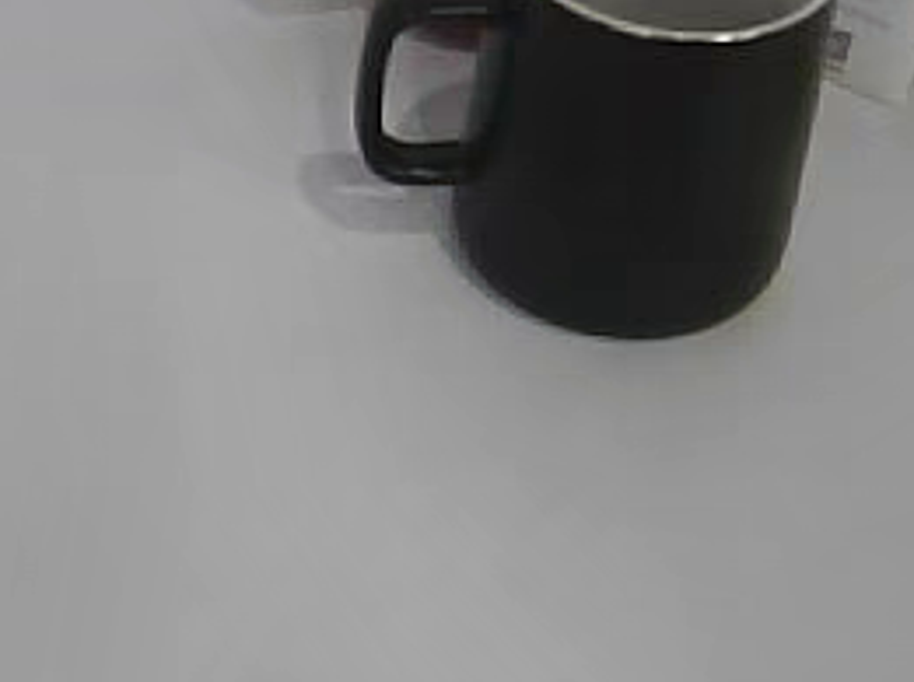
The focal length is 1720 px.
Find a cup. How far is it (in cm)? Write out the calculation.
Position in the image: (625, 166)
Endpoints: (365, 46), (808, 134)
Apparent size = √((808 − 365)² + (134 − 46)²) = 452 px
Real size ≈ 11.0 cm
Distance = focal length × real size / apparent size = 1720 × 11.0 / 452 = 41.9 cm
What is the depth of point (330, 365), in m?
0.430
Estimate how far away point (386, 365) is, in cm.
43.2
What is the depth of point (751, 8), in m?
0.445
